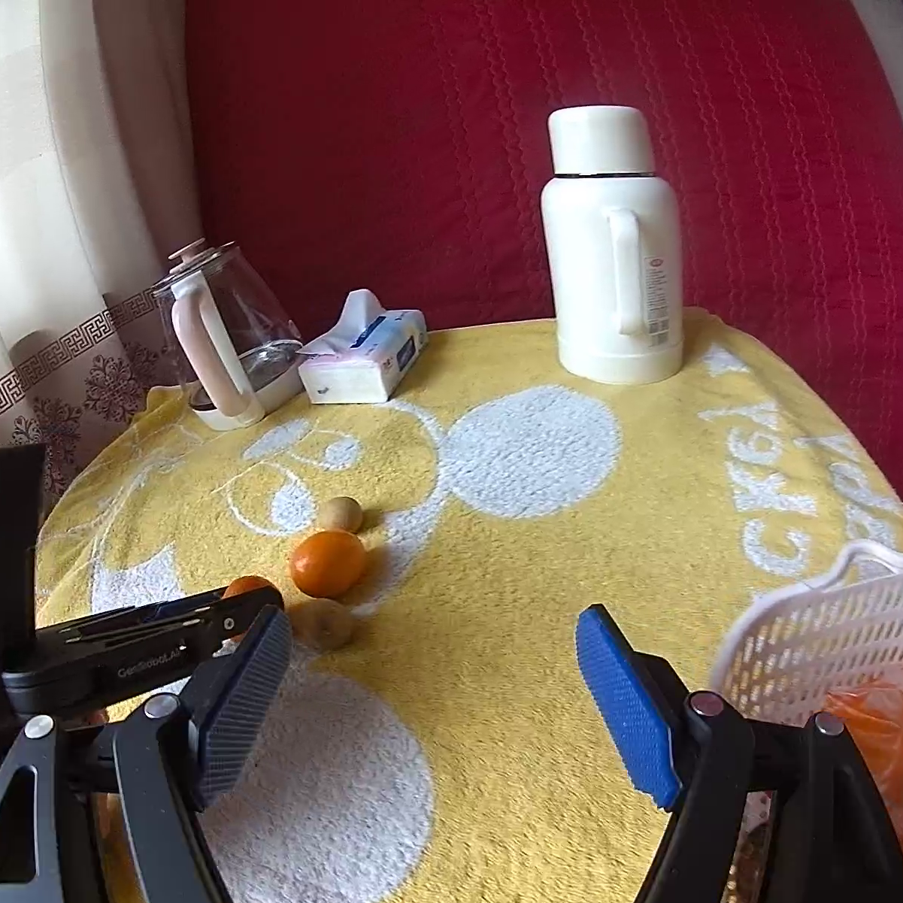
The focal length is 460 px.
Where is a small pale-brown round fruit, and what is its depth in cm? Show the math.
Position in the image: (323, 625)
Edge pixels: (316, 599), (331, 650)
Span in the image = √((331 - 316)² + (650 - 599)²) = 53 px
Physical span ≈ 2.7 cm
Depth = focal length × physical span / span in the image = 460 × 2.7 / 53 = 23.4 cm
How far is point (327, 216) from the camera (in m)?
0.86
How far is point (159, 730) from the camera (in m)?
0.07
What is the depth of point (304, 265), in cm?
92.8
